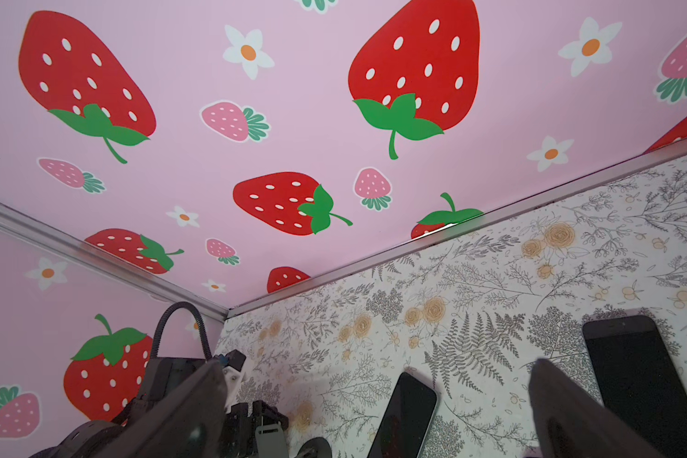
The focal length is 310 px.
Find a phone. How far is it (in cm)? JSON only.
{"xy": [396, 446], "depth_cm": 42.6}
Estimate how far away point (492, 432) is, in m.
0.38
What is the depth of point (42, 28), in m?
0.39
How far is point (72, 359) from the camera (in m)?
0.64
